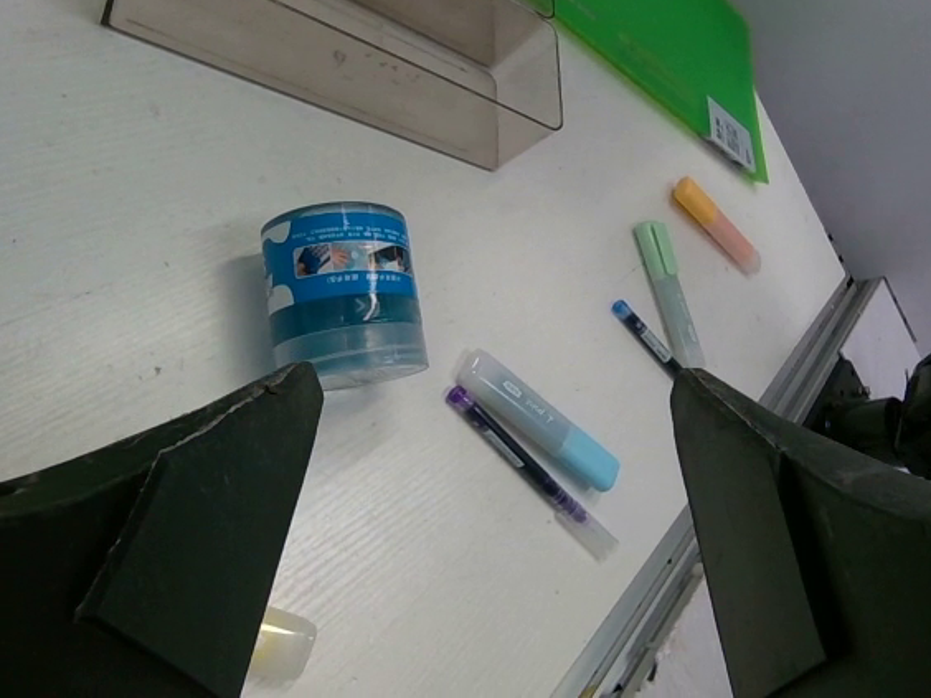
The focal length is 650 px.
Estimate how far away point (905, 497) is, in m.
0.074
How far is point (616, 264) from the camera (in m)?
0.472
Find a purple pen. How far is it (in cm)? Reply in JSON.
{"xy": [573, 517], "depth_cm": 37.7}
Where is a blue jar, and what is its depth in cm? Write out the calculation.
Pixel: (342, 294)
Endpoints: (269, 305), (415, 283)
Span in the image = sqrt((415 - 269)**2 + (305 - 283)**2) = 148 px
True span ~ 6.1 cm
Depth = focal length * true span / span in the image = 650 * 6.1 / 148 = 26.8 cm
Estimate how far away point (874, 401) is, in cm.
57.1
